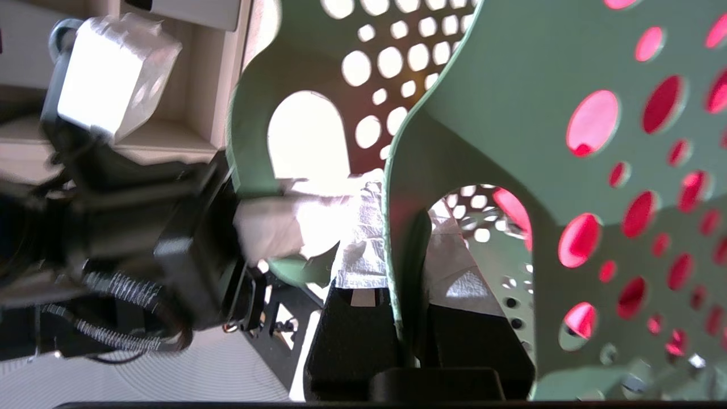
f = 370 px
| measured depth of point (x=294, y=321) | 22.1 inches |
